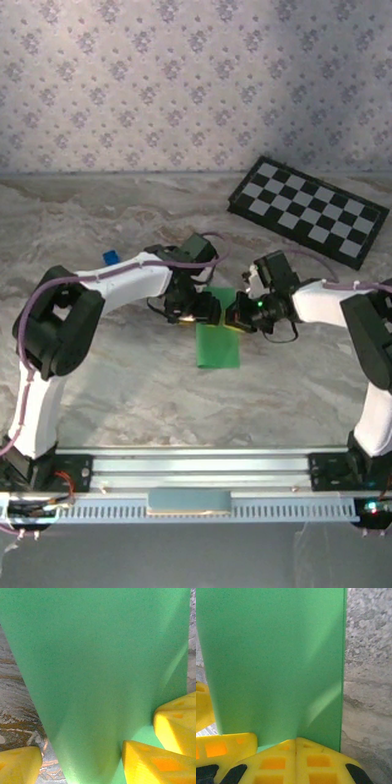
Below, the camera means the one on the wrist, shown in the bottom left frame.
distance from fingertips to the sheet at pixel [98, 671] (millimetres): 46
